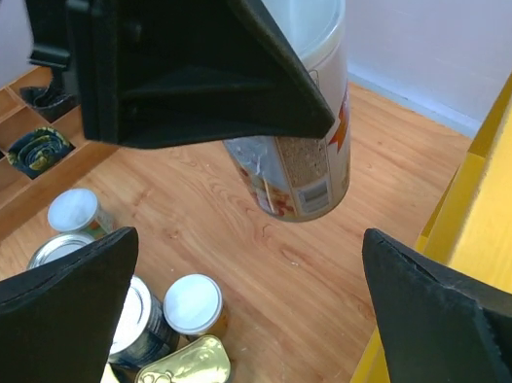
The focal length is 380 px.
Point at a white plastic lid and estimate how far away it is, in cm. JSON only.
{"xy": [193, 301], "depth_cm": 42.2}
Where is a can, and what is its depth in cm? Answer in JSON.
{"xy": [145, 338], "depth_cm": 38.8}
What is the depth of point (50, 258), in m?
0.422
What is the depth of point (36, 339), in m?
0.085
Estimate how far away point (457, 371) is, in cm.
7.7
